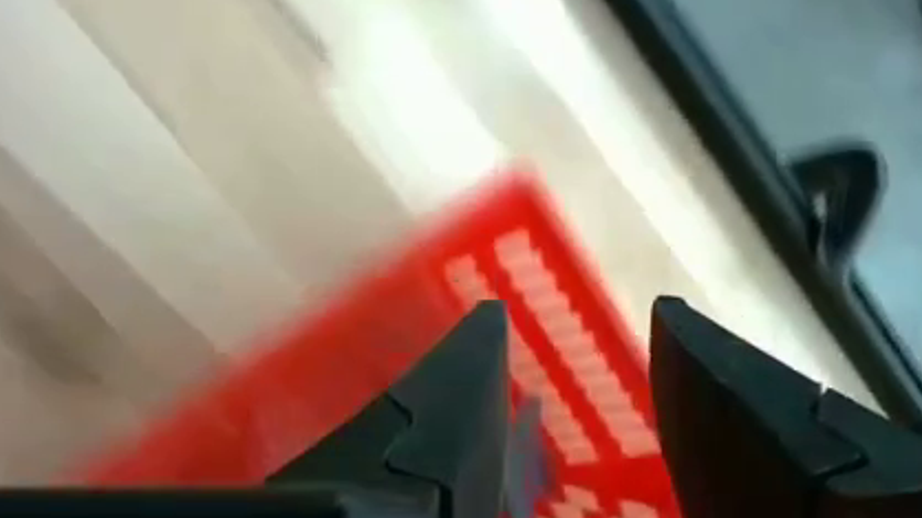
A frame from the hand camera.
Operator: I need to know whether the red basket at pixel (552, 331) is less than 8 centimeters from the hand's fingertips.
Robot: No.
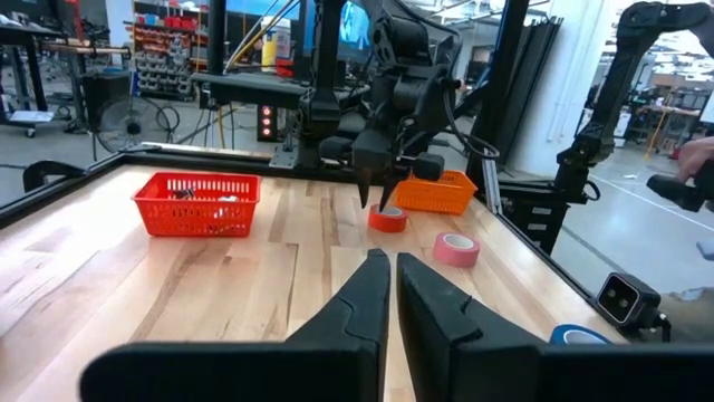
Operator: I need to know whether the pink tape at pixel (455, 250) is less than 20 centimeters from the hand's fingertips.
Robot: No.
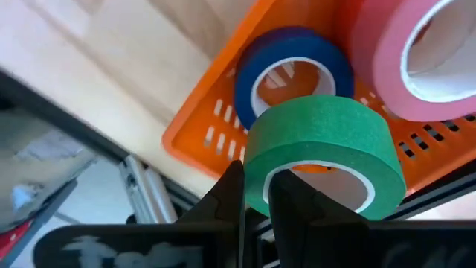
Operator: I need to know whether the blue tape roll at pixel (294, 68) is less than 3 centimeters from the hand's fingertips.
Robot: No.
